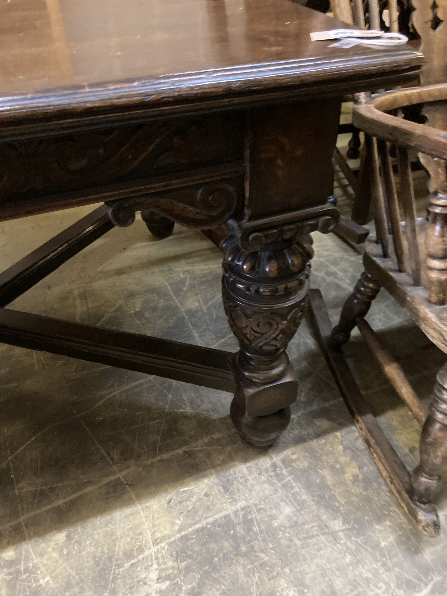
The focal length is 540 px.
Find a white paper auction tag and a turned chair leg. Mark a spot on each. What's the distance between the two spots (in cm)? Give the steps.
White paper auction tag: pixel (360, 37), depth ≈ 73.2 cm
Turned chair leg: pixel (355, 308), depth ≈ 121.9 cm
Offset in the image plane ≈ 39.5 cm
Depth offset = 121.9 − 73.2 = 48.7 cm
Straight-line distance = √(offset in the image plane² + depth offset²) = √(39.5² + 48.7²) = 62.7 cm
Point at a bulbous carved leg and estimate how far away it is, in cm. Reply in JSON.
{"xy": [265, 331], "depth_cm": 93.0}
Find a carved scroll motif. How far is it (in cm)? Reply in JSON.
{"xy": [181, 205], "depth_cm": 75.2}
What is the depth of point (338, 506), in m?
1.06
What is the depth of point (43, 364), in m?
1.37
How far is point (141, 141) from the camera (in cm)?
67.7
